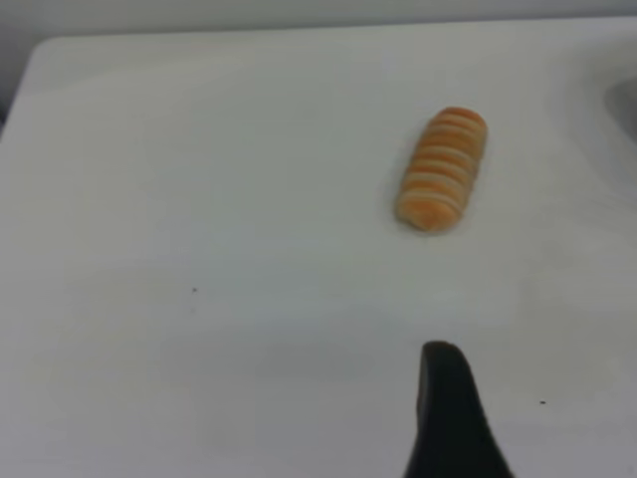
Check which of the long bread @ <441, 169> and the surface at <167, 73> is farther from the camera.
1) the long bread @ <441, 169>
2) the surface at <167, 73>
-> 2) the surface at <167, 73>
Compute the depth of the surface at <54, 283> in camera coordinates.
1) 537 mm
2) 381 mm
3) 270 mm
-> 1) 537 mm
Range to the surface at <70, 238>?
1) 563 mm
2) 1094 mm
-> 1) 563 mm
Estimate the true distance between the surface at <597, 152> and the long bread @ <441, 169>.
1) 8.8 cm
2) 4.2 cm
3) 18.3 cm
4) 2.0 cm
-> 3) 18.3 cm
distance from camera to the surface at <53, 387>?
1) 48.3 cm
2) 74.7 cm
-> 1) 48.3 cm
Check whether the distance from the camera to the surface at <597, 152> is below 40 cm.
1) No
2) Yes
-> 1) No
